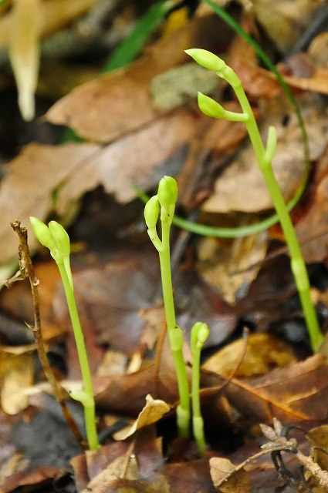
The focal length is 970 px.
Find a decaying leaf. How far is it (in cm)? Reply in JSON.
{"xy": [130, 85], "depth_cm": 36.3}
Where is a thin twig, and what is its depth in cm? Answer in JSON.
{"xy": [37, 326], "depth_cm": 25.4}
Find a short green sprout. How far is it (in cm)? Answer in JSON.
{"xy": [267, 176], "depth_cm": 26.1}
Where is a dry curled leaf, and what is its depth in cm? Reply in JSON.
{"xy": [145, 417], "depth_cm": 26.0}
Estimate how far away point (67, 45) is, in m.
0.419
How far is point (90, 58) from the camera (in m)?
0.424
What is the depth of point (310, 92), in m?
0.334
